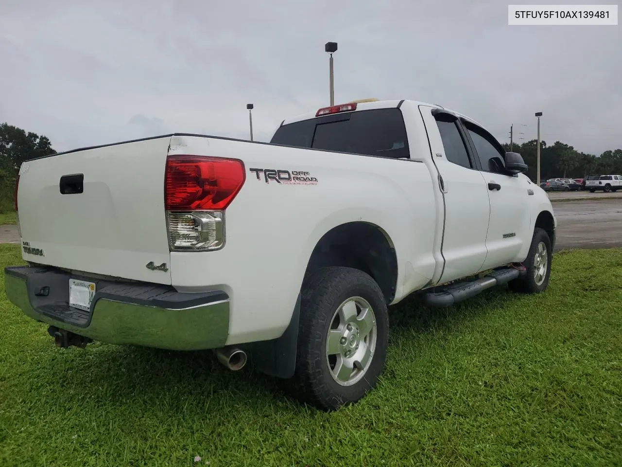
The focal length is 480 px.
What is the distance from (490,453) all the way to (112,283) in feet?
6.60

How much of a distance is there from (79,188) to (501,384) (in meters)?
2.70

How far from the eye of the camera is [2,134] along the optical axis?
6462cm

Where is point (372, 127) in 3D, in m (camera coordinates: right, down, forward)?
(0.49, -0.84, 3.78)

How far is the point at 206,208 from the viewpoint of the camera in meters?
2.01

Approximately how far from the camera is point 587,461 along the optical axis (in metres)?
2.21

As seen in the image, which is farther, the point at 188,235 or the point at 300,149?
the point at 300,149

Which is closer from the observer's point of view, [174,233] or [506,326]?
[174,233]

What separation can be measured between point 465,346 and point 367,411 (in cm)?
130

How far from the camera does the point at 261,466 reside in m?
2.21

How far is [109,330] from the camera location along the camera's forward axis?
2.17 m

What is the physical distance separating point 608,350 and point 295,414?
2434 millimetres

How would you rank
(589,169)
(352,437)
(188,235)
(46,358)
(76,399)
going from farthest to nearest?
(589,169), (46,358), (76,399), (352,437), (188,235)

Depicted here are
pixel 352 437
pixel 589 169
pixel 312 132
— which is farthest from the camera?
pixel 589 169

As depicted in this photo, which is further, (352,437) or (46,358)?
(46,358)

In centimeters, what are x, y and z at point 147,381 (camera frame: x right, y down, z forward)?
(-105, 95, 307)

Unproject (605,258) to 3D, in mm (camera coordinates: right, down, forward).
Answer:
(4472, 373, 7227)

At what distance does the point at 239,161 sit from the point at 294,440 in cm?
140

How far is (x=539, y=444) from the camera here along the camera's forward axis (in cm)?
234

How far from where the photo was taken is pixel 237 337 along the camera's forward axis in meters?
2.15

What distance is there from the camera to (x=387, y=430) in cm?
248

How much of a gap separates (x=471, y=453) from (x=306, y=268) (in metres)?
1.28

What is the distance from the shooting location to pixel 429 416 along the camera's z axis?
2607 mm
